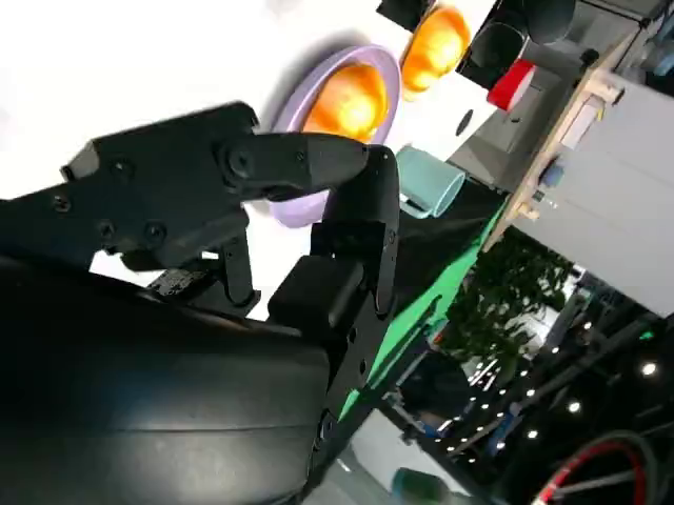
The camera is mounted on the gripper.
Which lies at the greater depth: the point at x=416, y=238 or the point at x=576, y=298? Tell me briefly. The more distant is the point at x=576, y=298.
What is the depth value of the point at x=433, y=123 in millimeters? Tell me briefly. It's 652 millimeters away.
Guess how far the point at x=268, y=105 is from the lens. Use millimeters. Tell me briefly. Its depth is about 328 millimeters.
The point at x=250, y=91 — depth in millimeters? Tell me briefly. Maybe 304 millimeters.
Depth of the point at x=177, y=31 from the viewer in millimeters? Tell me briefly. The point at x=177, y=31 sits about 233 millimeters away.
Looking at this photo, what's the depth of the point at x=536, y=185 in millimeters? Tell me briefly. Estimated at 2181 millimeters.
